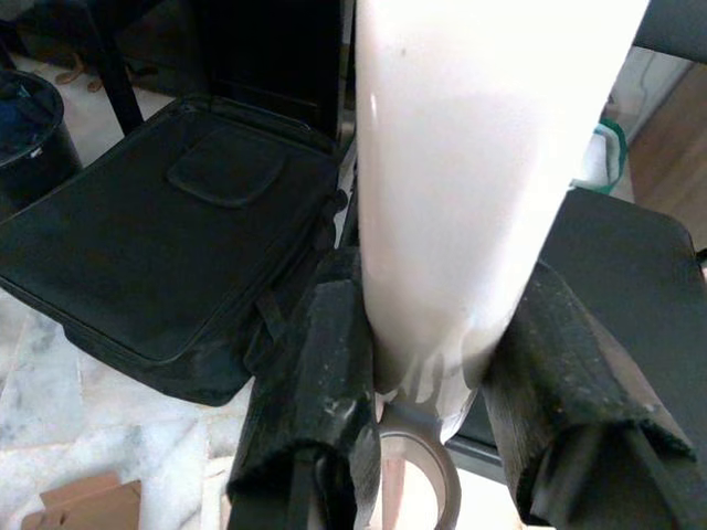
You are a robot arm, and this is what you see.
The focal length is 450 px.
Next, the distance between point (117, 155) and point (299, 246). (Unit: cm)
Roughly 36 cm in a straight line.
Which of these is closer to the viewer: point (376, 268) or point (30, 237)?
Point (376, 268) is closer to the camera.
what depth is point (661, 182) at
(Unit: cm)
The camera is 107 cm from point (661, 182).
So how far away from us is point (411, 375) in this picture in cm?
I'd say 7 cm.
Tell me the distance between the camera and point (299, 246). (Unit: cm)
Maybe 73 cm.
i need the depth for point (117, 155)
(Unit: cm)
Its depth is about 77 cm.
